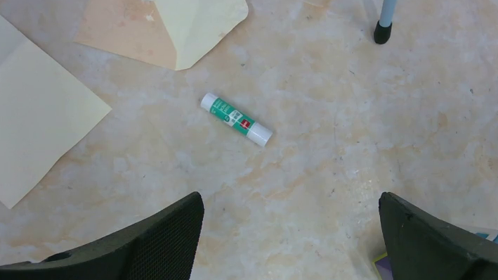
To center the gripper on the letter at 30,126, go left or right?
Left
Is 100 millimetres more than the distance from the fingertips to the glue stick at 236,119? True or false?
False
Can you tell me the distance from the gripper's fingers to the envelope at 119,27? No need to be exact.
Approx. 316 millimetres
